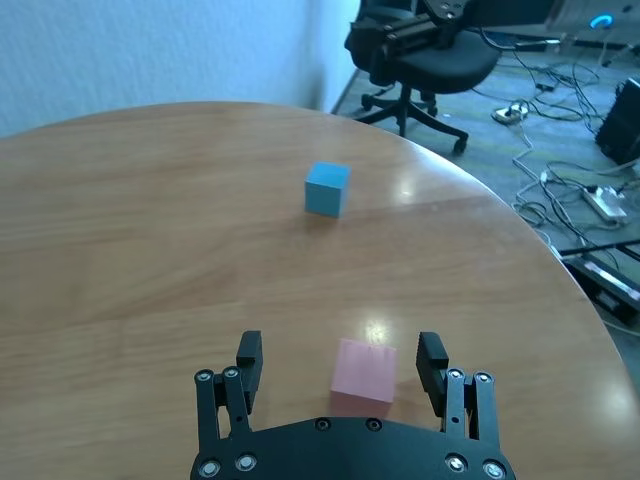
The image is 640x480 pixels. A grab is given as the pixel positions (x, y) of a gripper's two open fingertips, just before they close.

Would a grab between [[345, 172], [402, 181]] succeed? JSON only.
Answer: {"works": false, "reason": "misses"}

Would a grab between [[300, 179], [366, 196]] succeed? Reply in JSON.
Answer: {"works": true}

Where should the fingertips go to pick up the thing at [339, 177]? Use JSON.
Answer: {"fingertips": [[298, 191], [357, 203]]}

